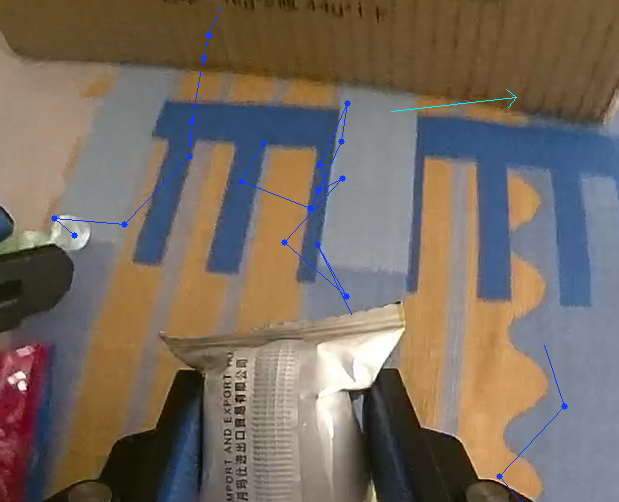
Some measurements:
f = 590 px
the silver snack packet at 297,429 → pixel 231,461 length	1.3 cm.
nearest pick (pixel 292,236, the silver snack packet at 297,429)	The silver snack packet at 297,429.
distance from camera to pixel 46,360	14.3 cm.
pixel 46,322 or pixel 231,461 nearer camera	Pixel 231,461.
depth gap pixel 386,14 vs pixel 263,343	3.9 cm.
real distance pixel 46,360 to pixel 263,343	6.9 cm.
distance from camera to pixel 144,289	15.9 cm.
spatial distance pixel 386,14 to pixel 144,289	10.3 cm.
